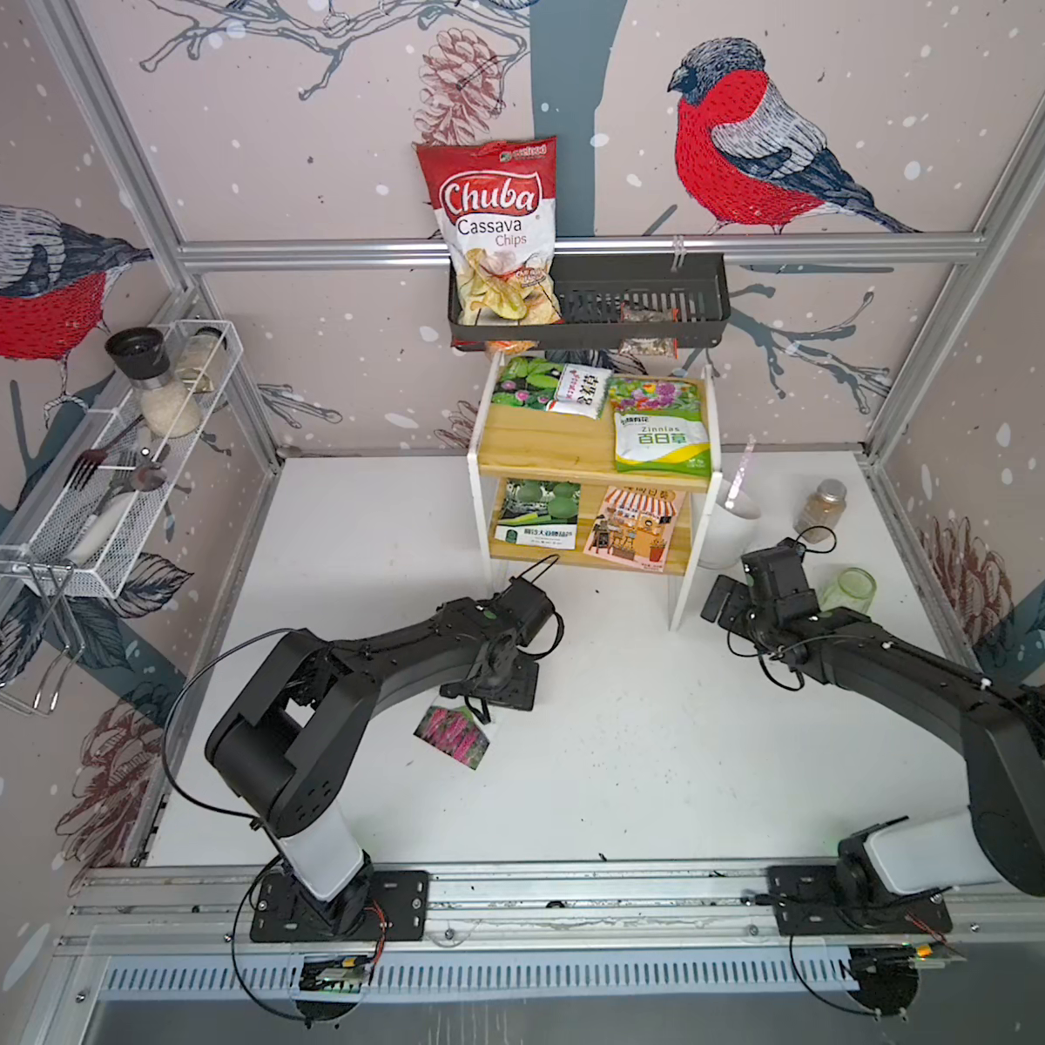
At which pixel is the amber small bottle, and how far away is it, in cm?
(822, 509), 103.5 cm
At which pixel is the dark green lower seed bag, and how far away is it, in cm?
(544, 515), 93.0 cm
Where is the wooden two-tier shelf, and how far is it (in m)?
(584, 468), 0.755 m
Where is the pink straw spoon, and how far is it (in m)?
(734, 488), 1.035 m
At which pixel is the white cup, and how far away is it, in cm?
(746, 506), 102.8 cm
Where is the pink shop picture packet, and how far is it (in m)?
(637, 526), 0.912 m
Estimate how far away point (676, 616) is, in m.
0.95
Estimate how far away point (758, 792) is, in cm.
83.7
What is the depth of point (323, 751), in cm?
46.0
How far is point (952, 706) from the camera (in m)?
0.49
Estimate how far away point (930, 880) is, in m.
0.57
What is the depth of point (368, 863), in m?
0.66
